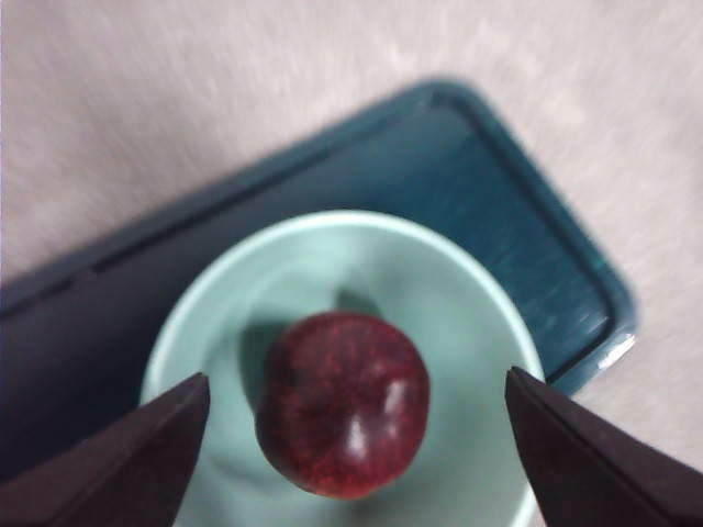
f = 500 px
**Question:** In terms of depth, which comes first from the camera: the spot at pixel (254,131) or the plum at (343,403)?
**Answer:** The plum at (343,403).

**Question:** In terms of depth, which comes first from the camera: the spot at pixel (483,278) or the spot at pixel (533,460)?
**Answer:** The spot at pixel (533,460).

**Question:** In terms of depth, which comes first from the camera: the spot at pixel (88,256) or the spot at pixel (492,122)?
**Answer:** The spot at pixel (88,256).

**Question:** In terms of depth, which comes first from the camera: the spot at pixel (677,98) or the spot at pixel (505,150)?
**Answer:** The spot at pixel (505,150).

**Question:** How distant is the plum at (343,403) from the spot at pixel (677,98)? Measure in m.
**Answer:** ~0.276 m.

